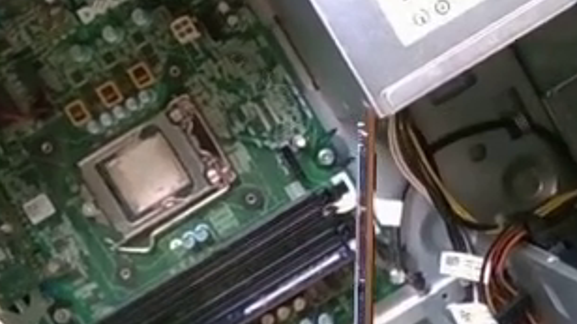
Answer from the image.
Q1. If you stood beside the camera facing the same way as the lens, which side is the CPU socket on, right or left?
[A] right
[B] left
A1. B

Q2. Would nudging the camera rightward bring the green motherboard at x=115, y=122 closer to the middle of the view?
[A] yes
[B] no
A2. B

